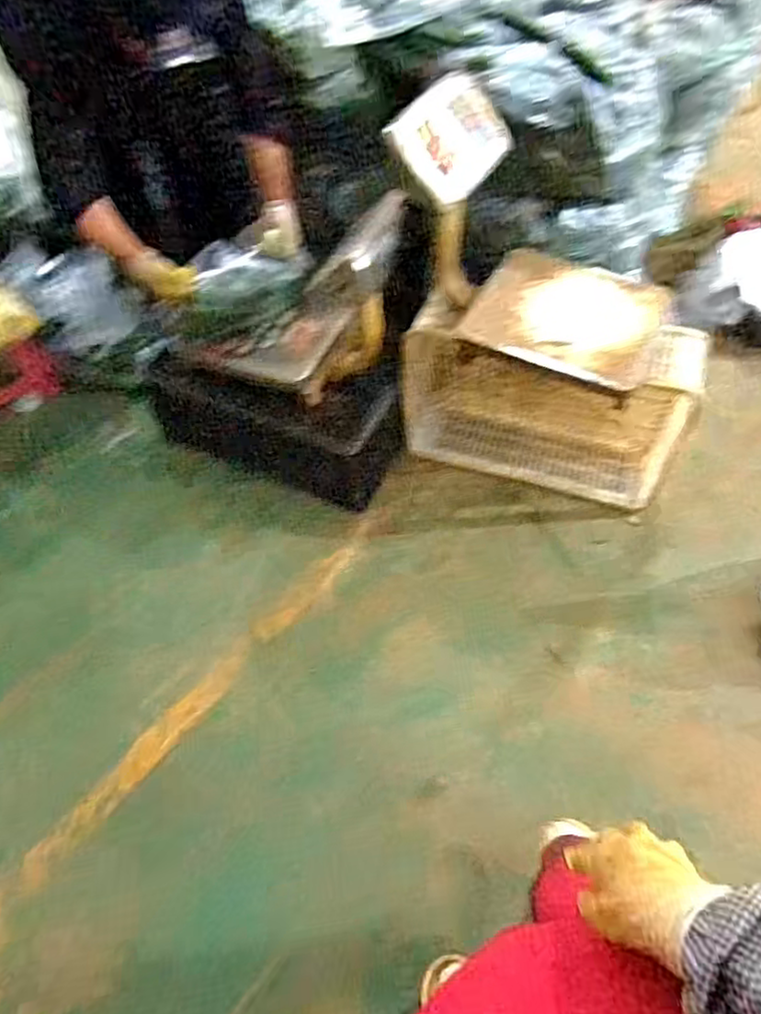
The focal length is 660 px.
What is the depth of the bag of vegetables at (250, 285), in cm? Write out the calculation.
Edge pixels: (173, 334), (310, 255)
Physical size ~ 36.4 cm
Size in the image = sqrt((310 - 173)**2 + (334 - 255)**2) = 158 px
Depth = focal length * physical size / size in the image = 660 * 36.4 / 158 = 152.1 cm
